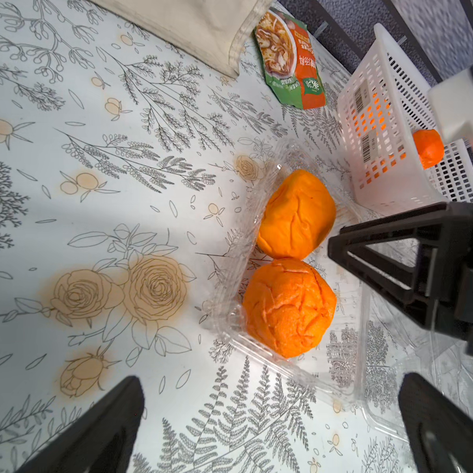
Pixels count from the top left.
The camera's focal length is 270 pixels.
The straight-line distance between the gripper tips and the white basket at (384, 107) is 33.9 cm.
The container at (326, 368) is positioned to the gripper's right.
The cloth bag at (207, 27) is located 30.2 cm from the end effector's fingertips.
Projected onto the approach axis, the distance from the fingertips to the container at (326, 368) comes to 11.0 cm.
The arm's lateral step to align the jaws with the orange at (289, 298) is 1.4 cm right.
Looking down the gripper's axis, the fingertips are behind the orange at (289, 298) by 7.9 cm.
